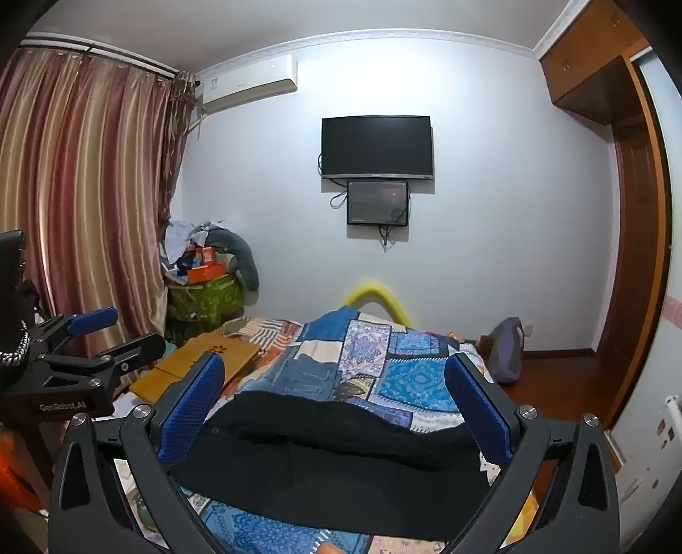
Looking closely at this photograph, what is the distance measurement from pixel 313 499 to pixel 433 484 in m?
0.228

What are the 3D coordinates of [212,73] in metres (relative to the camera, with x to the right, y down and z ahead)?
(-1.091, -1.895, 1.596)

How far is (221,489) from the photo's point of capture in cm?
31.1

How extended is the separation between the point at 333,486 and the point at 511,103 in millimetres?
2247

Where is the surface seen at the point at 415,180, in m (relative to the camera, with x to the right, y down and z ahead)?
(0.535, -0.682, 1.560)

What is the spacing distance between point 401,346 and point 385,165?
113.8cm

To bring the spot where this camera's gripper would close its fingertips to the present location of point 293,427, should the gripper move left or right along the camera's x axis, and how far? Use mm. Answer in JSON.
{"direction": "left", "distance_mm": 85}

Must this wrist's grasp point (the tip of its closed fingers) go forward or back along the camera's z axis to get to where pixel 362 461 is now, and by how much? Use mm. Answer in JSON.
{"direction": "forward", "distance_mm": 273}

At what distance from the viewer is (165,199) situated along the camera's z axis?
5.899ft

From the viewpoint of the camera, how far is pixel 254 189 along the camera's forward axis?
1.842 metres

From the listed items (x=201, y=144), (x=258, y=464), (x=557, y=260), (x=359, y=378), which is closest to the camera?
(x=258, y=464)

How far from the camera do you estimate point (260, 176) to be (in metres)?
1.807

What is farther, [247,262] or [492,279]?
[247,262]

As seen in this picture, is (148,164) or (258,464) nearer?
(258,464)

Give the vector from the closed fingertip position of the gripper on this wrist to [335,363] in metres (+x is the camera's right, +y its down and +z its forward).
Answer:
(0.005, 0.226, 0.714)

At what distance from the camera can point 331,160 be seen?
158.9 centimetres

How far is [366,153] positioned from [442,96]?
72.8 centimetres

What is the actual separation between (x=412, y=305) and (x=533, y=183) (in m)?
1.276

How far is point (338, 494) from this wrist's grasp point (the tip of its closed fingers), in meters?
0.362

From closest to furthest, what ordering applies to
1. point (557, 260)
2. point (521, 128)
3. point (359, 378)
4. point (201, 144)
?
point (359, 378) → point (521, 128) → point (557, 260) → point (201, 144)

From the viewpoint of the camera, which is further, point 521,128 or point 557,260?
point 557,260

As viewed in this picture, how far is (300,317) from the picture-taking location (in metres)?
2.003

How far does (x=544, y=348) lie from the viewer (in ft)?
5.229

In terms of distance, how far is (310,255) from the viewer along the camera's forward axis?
1.863 m

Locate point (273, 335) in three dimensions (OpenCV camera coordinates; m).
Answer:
(-0.303, 0.253, 1.264)

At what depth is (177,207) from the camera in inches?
78.48

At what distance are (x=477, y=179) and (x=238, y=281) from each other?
74.37 inches
